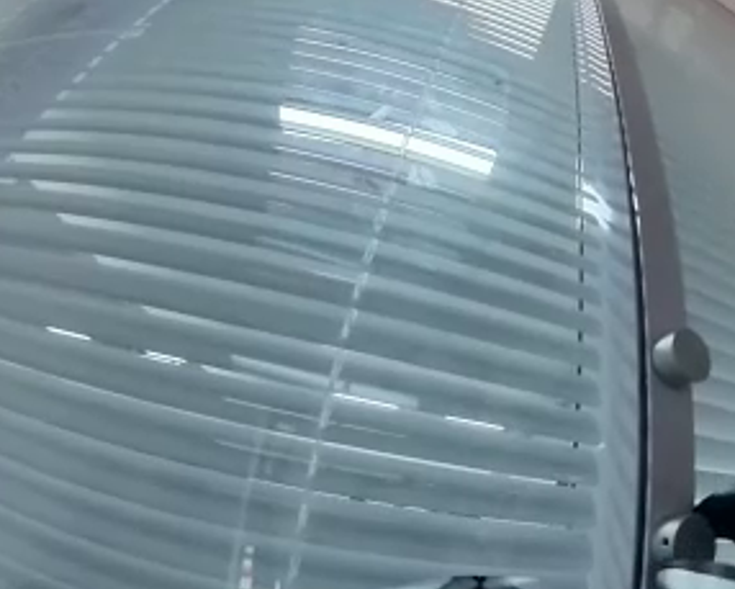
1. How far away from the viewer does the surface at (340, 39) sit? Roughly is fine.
~33 centimetres.
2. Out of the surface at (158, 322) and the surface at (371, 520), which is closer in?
The surface at (371, 520).
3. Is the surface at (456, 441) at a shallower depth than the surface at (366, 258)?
Yes.
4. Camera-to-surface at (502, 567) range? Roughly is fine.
~14 centimetres.
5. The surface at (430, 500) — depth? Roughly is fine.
~16 centimetres.
